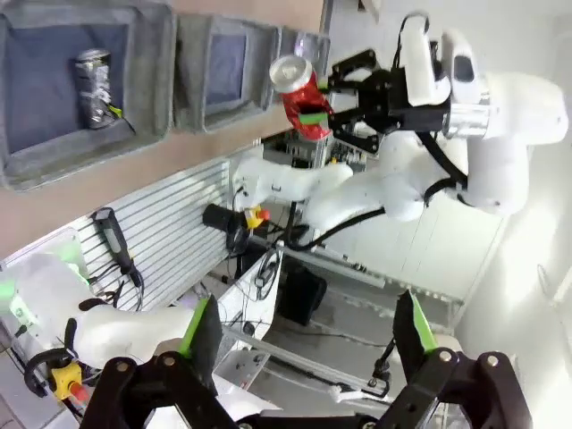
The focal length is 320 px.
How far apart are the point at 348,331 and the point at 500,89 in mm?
3487

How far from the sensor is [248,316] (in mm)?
1382

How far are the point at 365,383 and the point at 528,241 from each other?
246.7cm

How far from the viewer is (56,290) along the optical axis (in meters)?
0.450

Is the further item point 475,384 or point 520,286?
point 520,286

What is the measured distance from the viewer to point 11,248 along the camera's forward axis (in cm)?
33.1

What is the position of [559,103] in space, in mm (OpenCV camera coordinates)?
(331, -142, 278)

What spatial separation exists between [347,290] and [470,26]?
3.415 meters

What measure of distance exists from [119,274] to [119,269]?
0.050 feet

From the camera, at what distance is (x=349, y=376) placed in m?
0.856

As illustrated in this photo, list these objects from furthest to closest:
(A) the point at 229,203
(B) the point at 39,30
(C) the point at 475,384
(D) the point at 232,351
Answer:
(D) the point at 232,351 > (A) the point at 229,203 > (B) the point at 39,30 > (C) the point at 475,384

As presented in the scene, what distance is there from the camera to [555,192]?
2.015 metres

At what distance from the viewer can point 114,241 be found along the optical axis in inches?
26.09

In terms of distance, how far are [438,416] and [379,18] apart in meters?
4.024

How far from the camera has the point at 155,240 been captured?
85.1cm

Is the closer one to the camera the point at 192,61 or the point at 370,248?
the point at 192,61

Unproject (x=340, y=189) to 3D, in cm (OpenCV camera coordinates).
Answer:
(15.5, -9.0, 97.3)

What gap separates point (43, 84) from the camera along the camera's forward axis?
0.307 m

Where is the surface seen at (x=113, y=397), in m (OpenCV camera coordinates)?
(-0.053, 0.053, 0.077)

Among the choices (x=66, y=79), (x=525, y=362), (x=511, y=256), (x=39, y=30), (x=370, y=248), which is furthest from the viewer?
(x=370, y=248)

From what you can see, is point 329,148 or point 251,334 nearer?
point 251,334

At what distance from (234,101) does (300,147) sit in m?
1.716

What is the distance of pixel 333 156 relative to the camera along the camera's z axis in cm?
236.2
